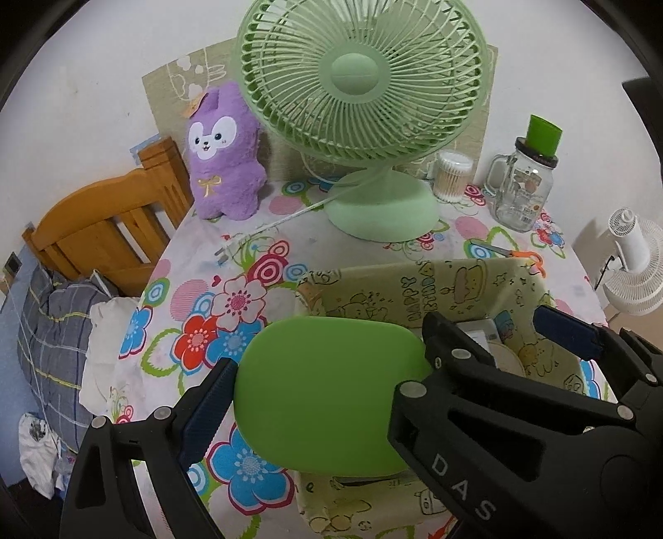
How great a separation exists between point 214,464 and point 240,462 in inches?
1.06

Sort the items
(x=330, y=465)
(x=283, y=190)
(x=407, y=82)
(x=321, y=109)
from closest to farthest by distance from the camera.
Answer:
1. (x=330, y=465)
2. (x=407, y=82)
3. (x=321, y=109)
4. (x=283, y=190)

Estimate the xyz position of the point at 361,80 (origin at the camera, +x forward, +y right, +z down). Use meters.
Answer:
(0.135, 0.019, -0.149)

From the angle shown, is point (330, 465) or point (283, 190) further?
point (283, 190)

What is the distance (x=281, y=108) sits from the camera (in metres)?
0.18

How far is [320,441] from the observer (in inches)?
3.62

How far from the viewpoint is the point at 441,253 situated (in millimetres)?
304

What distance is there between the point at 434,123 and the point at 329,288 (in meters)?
0.16

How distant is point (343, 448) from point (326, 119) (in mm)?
221

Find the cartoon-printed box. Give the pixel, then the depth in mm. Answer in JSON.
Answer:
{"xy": [456, 285], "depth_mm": 181}

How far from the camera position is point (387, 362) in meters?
0.11

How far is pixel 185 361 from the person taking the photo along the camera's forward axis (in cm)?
23.7

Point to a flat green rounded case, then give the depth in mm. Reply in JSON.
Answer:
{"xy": [327, 394], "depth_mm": 99}

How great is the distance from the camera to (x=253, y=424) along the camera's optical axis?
9.3 centimetres

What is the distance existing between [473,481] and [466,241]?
0.34 metres

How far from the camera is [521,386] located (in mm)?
58

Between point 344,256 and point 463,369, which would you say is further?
point 344,256

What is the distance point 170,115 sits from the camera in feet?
0.99

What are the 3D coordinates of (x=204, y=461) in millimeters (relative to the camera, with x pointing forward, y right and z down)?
(175, -121, 159)
